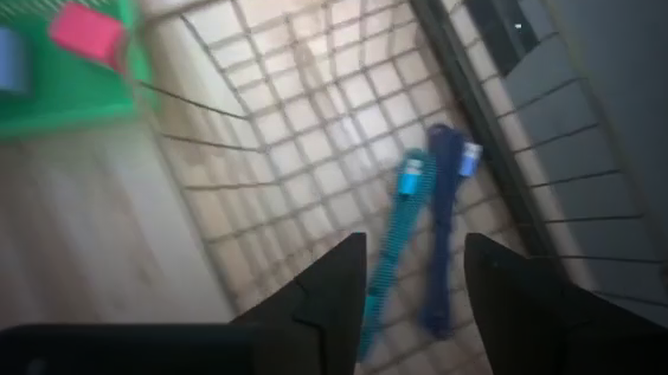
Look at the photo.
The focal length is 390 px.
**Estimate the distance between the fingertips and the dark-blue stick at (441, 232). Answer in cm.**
20.9

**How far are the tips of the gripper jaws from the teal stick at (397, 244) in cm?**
19.8

